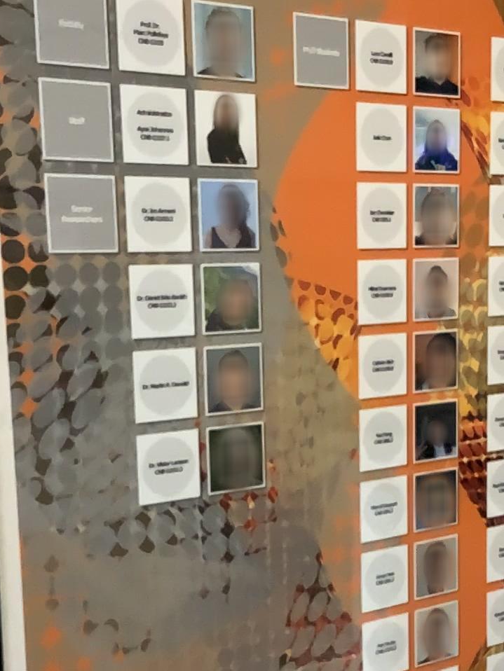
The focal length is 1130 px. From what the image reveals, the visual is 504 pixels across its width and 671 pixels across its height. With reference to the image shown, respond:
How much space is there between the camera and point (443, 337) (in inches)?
54.9

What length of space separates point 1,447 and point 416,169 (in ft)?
1.97

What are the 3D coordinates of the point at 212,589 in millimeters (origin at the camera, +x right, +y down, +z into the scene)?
(-45, 282, 1231)

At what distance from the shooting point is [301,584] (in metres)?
1.30

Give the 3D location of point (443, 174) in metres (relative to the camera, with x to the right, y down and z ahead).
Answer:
(0.23, -0.19, 1.38)

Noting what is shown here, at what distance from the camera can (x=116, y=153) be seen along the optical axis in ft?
3.78

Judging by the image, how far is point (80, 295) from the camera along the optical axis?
3.72 ft

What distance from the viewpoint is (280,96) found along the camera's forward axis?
1252 mm

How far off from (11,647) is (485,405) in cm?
67

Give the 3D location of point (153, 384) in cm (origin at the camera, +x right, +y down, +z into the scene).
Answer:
(-10, 5, 118)

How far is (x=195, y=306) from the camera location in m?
1.21

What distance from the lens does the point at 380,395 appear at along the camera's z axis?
1341 mm

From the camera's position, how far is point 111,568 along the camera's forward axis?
1.16 meters

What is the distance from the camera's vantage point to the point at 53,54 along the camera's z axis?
111 cm
